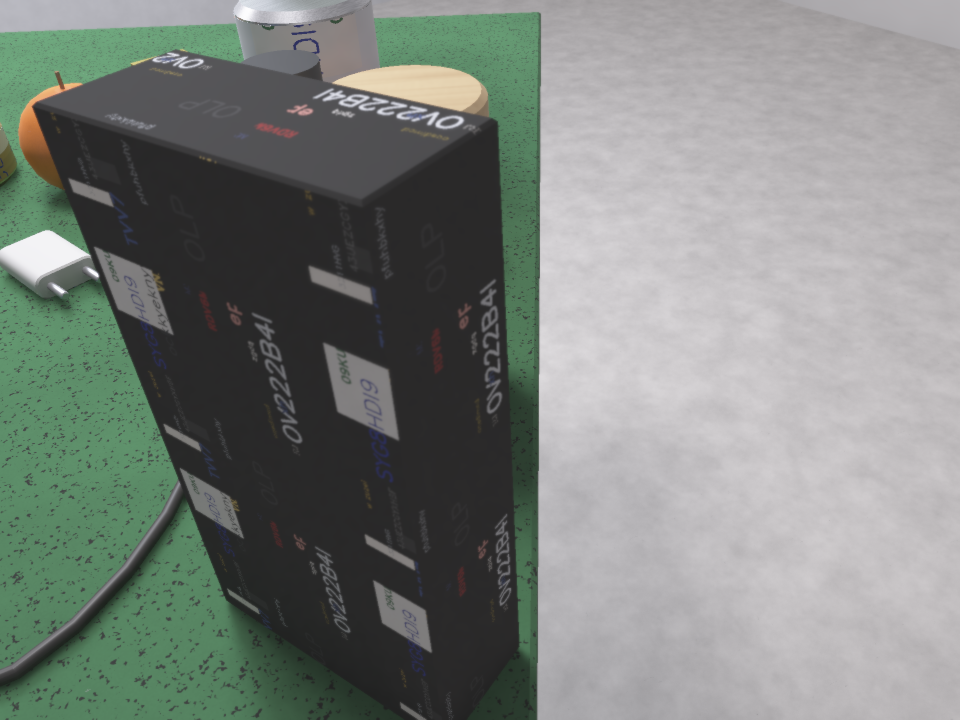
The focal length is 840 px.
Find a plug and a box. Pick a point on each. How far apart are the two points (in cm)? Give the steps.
Plug: at (48, 264), depth ≈ 42.7 cm
Box: at (317, 353), depth ≈ 16.0 cm
Difference in the image plane ≈ 19.5 cm
Depth difference = 42.7 - 16.0 = 26.7 cm
Distance = √(difference in the image plane² + depth difference²) = √(19.5² + 26.7²) = 33.1 cm
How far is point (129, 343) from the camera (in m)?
0.208
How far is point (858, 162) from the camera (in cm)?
208.2
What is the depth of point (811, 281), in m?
1.681
